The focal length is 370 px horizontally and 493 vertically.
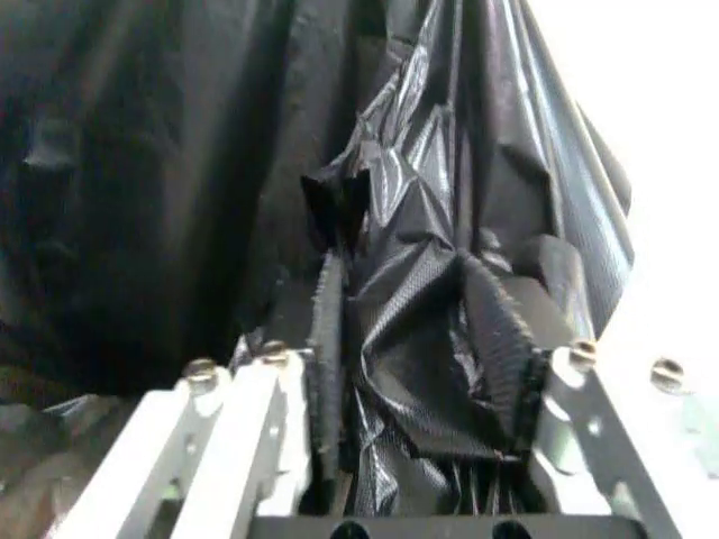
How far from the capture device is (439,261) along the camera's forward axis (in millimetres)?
115

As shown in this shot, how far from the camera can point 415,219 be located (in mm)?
120

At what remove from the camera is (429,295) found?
113 mm

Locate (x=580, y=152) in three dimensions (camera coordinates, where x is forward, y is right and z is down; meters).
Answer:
(0.126, 0.079, -0.032)

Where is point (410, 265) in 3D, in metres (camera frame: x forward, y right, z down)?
(0.116, 0.018, -0.002)

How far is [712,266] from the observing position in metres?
0.198

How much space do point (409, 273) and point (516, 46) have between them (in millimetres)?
75

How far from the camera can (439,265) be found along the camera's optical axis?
11.5cm

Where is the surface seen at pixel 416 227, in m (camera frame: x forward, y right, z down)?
(0.119, 0.020, -0.011)

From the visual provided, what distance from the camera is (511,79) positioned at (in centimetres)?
13.0

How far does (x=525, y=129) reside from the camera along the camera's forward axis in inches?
5.02

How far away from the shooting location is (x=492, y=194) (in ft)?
0.417

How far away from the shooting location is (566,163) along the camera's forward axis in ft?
0.414
